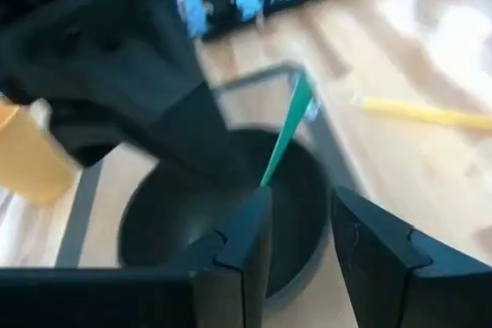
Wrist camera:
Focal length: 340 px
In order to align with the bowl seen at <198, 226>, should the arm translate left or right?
left
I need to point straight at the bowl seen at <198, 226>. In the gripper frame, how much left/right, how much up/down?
left: 2.9 in / down: 4.3 in
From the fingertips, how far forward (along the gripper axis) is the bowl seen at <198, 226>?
5.9 in
